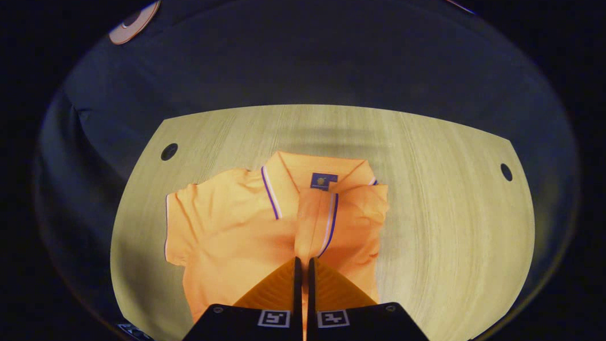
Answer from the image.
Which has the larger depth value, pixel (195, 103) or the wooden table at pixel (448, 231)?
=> pixel (195, 103)
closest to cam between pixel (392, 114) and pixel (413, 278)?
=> pixel (413, 278)
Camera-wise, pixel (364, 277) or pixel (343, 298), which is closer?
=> pixel (343, 298)
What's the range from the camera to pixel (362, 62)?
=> 25.8 cm
